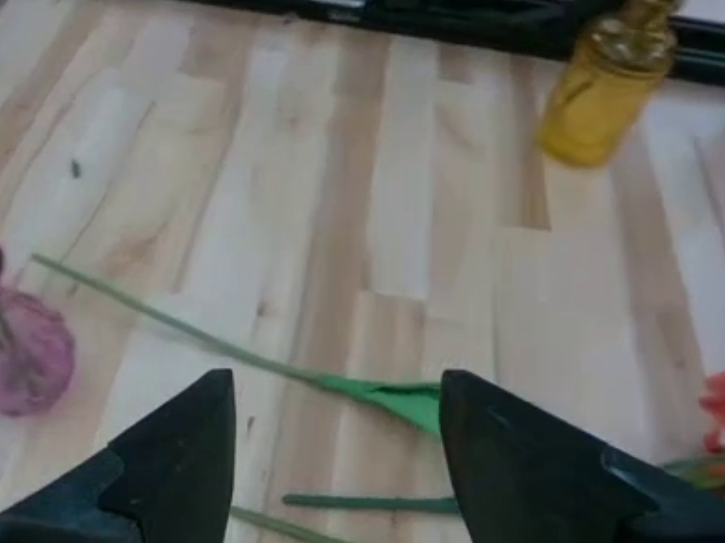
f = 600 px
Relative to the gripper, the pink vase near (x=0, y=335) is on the left.
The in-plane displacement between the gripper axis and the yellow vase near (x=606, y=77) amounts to 21.3 cm to the right and 5.7 cm up.
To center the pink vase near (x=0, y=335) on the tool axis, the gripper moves 14.0 cm to the left and 5.5 cm down.
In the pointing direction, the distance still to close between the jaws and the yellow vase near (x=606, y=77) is 34.5 cm.
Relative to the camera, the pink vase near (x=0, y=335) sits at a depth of 27.4 cm.
